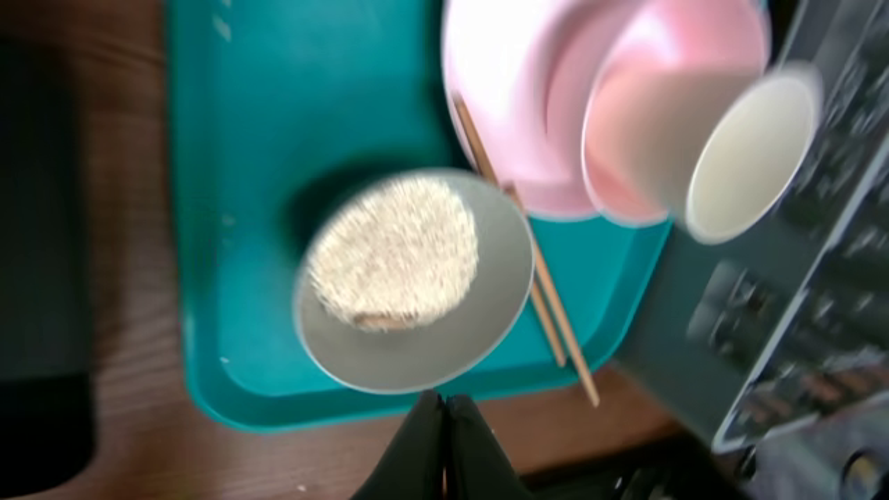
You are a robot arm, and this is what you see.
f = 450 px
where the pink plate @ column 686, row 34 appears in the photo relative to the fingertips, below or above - above
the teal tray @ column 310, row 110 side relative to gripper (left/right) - left
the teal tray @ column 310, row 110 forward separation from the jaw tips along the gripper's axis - 13.9 cm
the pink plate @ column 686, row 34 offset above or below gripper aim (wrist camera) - 7.2 cm up
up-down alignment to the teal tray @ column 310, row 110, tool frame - 4.0 cm up
